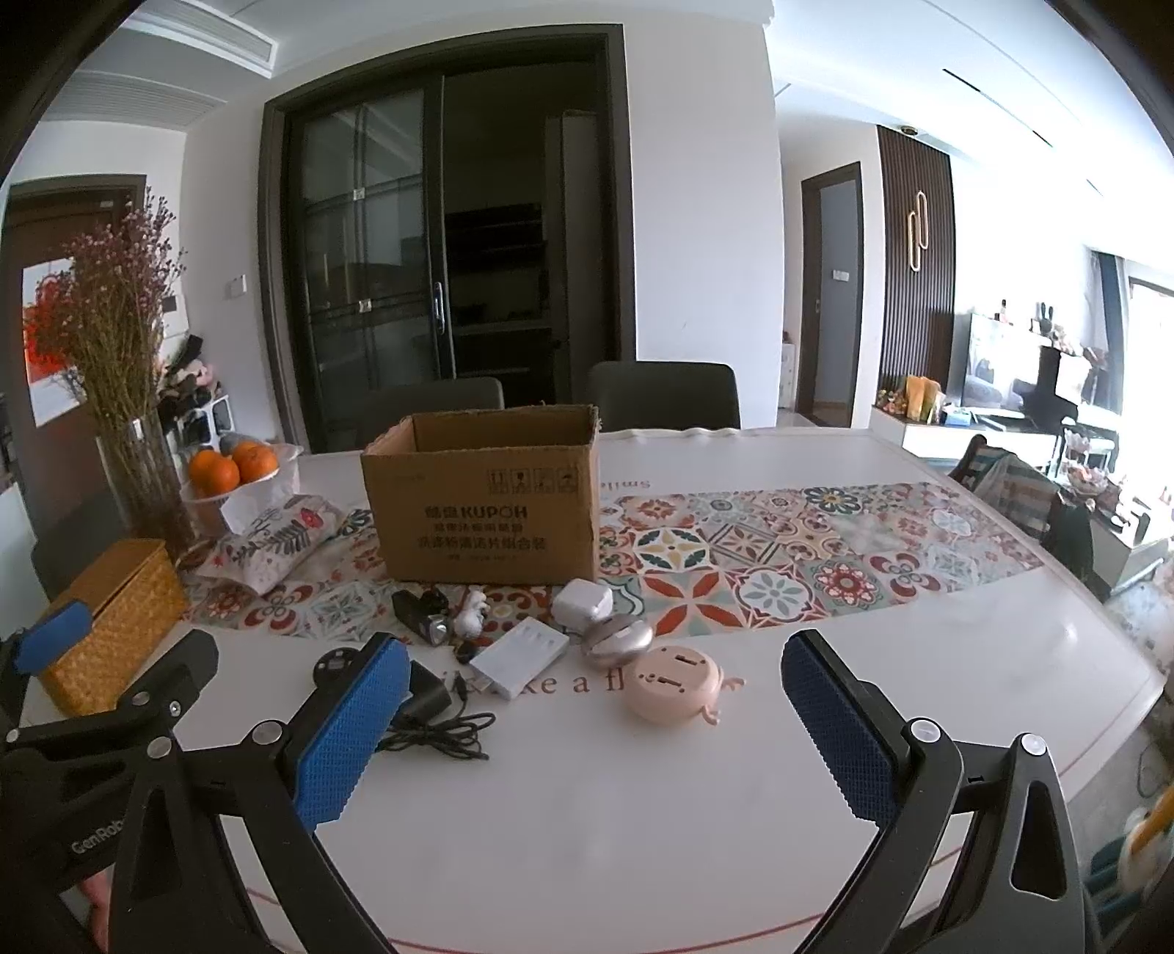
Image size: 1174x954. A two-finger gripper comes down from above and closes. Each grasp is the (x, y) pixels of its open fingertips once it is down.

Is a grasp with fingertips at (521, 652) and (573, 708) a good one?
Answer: No

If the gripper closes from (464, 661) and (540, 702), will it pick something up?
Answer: Yes

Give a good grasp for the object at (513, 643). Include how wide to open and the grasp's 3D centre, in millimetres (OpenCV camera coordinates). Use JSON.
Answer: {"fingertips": [[484, 645], [560, 683]], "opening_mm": 83, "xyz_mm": [-61, 131, 357]}

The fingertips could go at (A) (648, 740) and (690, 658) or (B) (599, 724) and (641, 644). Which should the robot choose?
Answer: A

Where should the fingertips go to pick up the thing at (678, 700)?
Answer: [[611, 689], [729, 702]]

